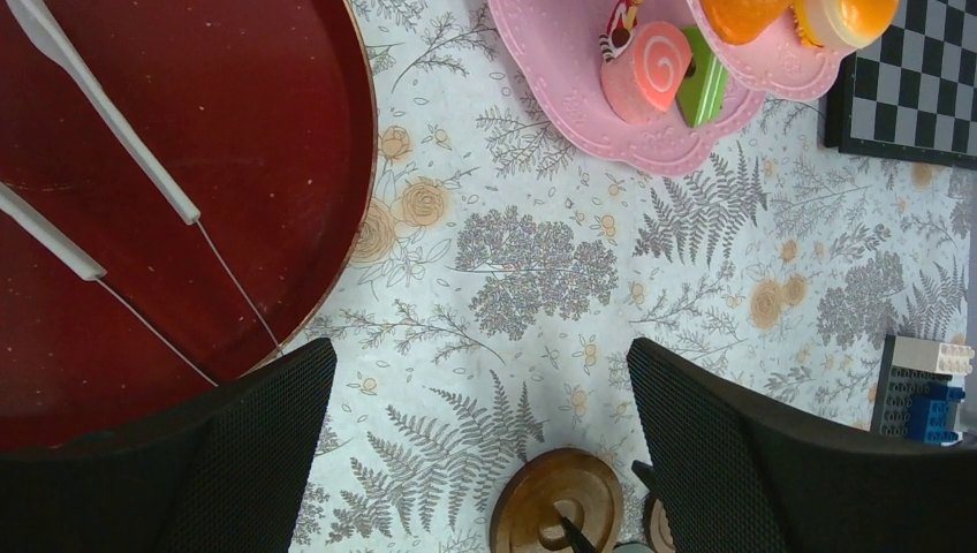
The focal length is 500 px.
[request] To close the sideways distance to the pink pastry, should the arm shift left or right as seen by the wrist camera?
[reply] right
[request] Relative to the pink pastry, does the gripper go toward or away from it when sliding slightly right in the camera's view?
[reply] toward
